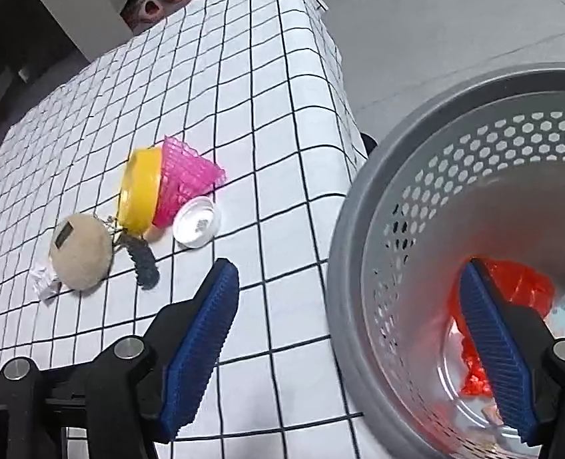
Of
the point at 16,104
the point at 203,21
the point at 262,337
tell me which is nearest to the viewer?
the point at 262,337

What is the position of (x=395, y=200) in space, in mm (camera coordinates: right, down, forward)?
(71, -18, 250)

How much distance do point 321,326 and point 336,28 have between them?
116.0 centimetres

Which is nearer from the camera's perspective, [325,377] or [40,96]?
[325,377]

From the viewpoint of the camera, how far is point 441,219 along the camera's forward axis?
0.30 m

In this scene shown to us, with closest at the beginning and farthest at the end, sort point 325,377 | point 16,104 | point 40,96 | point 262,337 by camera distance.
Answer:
point 325,377
point 262,337
point 40,96
point 16,104

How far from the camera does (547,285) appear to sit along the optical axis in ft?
1.02

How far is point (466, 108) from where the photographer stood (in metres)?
0.24

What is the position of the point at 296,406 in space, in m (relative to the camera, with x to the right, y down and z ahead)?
(0.005, 0.097, 0.210)

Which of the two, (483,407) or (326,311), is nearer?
(326,311)

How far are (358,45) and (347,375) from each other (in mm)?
1075

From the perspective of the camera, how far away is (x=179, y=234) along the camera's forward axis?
0.31 meters

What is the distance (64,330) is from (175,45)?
1.296 feet

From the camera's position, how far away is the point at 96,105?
1.781 ft

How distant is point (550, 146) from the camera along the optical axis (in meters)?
0.26

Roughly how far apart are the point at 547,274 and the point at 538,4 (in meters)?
0.92

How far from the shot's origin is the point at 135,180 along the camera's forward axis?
0.30 m

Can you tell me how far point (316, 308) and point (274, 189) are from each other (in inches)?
3.90

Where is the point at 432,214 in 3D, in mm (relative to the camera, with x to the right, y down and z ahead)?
(111, -10, 291)

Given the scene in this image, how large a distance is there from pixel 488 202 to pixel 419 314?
0.362 ft

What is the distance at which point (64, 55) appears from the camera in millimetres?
2545

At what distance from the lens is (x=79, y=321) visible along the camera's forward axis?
13.00 inches
